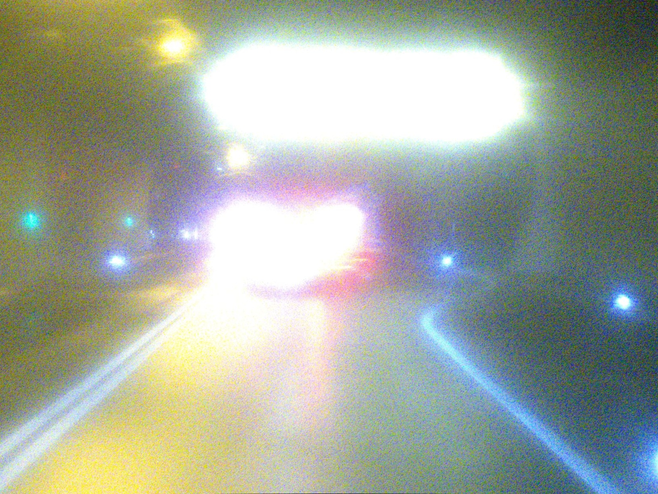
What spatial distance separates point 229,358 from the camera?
38.0 metres

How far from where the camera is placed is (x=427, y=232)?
38.1 metres

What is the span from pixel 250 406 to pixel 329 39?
9.99 m

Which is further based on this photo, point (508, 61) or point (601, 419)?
point (508, 61)

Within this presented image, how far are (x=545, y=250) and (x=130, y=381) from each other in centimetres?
2569

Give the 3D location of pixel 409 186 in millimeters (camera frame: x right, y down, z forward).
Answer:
(2173, -1612, 38035)

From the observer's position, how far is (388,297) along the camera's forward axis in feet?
125

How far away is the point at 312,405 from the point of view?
1496 inches

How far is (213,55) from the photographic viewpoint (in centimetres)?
3765

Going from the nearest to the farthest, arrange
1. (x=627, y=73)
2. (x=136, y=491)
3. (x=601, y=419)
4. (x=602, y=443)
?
(x=136, y=491) < (x=602, y=443) < (x=601, y=419) < (x=627, y=73)

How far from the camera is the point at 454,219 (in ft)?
125

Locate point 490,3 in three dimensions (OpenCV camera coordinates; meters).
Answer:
(4.30, -6.43, 37.50)

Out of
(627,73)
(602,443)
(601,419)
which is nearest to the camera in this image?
(602,443)

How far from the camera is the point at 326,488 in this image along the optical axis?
37.6 m

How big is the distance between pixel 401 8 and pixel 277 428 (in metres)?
11.6

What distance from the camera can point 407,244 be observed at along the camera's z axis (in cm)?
3800

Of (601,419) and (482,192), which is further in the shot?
(482,192)

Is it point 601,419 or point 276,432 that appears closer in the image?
point 601,419

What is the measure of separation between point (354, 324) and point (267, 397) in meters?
3.05

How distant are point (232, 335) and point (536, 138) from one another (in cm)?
969

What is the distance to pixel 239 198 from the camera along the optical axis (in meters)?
38.0

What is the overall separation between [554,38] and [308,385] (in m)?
11.3

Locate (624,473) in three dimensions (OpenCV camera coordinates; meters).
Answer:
(1.73, 1.32, 8.28)
